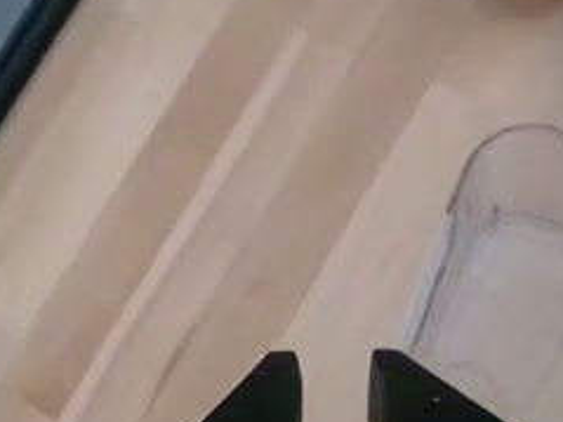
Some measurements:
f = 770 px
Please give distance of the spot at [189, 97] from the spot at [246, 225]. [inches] Just about 3.7 in.
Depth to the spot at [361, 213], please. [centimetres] Its depth is about 45.6 cm.
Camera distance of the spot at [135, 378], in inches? Close to 17.8 in.
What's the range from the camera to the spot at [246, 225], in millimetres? The spot at [246, 225] sits about 466 mm away.
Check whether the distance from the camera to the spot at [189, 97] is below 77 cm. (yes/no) Yes
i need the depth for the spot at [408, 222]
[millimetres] 450 mm or so.
